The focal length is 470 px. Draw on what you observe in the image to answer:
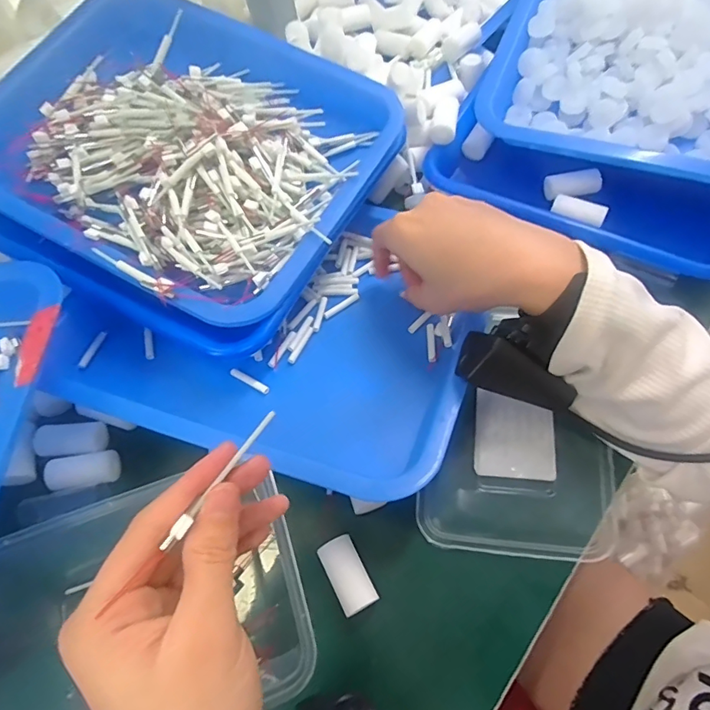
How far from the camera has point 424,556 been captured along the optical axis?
0.277 meters

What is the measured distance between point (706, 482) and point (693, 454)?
0.064 feet

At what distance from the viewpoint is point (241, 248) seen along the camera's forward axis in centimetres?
31.3

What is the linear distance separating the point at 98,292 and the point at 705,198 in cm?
45.2

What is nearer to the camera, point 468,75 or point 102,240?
point 102,240

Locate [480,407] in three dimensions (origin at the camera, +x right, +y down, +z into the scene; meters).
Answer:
(0.086, 0.036, 0.312)

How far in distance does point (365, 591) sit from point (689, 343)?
0.226 meters

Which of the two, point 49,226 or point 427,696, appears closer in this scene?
point 427,696

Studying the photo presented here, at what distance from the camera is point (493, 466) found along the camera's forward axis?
293 mm

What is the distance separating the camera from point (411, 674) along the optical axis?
0.250 m

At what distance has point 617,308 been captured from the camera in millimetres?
227

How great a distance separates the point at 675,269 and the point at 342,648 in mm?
330

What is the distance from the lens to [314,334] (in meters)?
0.341

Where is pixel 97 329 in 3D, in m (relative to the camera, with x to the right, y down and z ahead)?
(-0.182, -0.017, 0.352)

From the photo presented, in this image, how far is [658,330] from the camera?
0.765ft

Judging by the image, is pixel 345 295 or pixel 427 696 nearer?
pixel 427 696

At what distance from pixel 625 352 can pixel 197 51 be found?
397 mm

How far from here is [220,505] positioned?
189 millimetres

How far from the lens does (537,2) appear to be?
0.405m

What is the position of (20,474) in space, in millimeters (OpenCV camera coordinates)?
(-216, 79, 321)

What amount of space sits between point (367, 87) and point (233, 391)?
0.247 metres

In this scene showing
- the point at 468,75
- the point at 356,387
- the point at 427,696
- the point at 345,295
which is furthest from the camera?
the point at 468,75

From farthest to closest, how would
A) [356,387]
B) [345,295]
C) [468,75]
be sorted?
1. [468,75]
2. [345,295]
3. [356,387]
